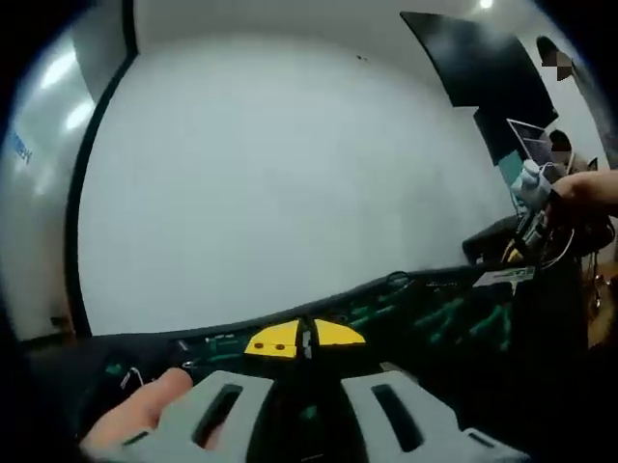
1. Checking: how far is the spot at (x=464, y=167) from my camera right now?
48.4 inches.
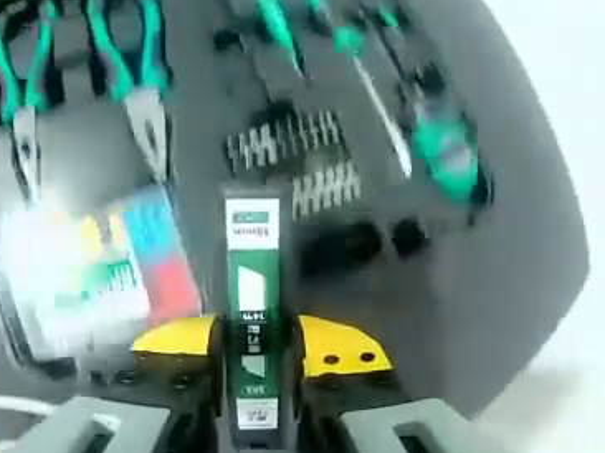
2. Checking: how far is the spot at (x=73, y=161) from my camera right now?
6.7 inches.
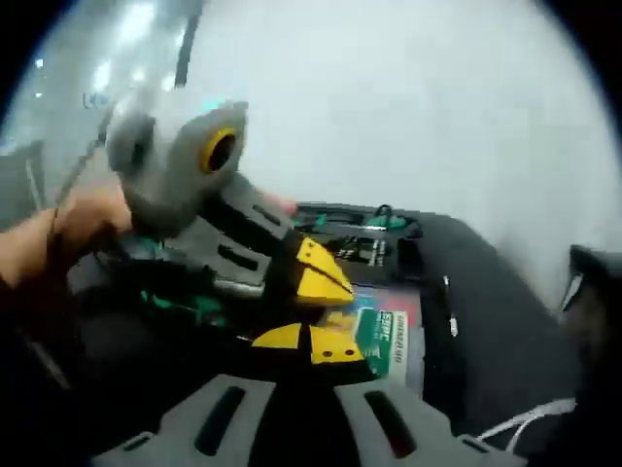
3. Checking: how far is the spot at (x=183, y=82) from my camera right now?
29.6 inches.
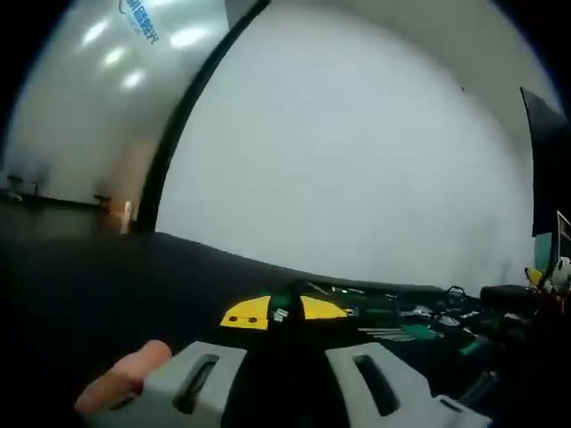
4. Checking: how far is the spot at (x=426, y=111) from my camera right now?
27.6 inches.
